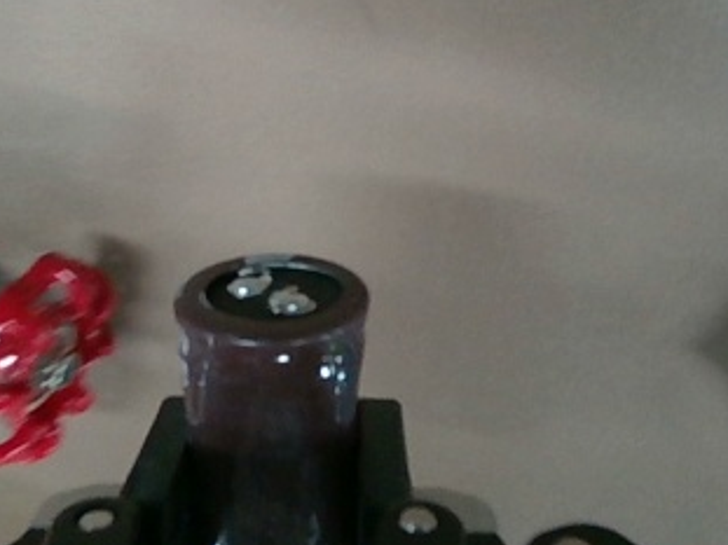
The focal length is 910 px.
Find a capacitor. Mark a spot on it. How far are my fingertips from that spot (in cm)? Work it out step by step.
Where the fingertips would meet: at (278, 483), depth ≈ 16.4 cm
Capacitor: at (272, 323), depth ≈ 13.1 cm
Ahead = object depth − fingertip depth = 13.1 − 16.4 = -3.3 cm
Right of the fingertips ≈ 0.1 cm
Down from the fingertips ≈ -3.6 cm
Total distance = √(ahead² + right² + down²) = √((-3.3)² + 0.1² + (-3.6)²) = 4.9 cm
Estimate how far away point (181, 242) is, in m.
0.233
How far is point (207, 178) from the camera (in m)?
0.227
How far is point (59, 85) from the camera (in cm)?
22.2
